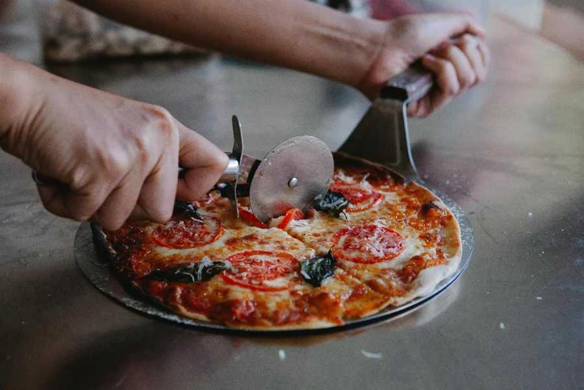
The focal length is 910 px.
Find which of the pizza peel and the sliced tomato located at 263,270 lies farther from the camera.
the pizza peel
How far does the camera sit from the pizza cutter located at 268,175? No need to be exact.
692 mm
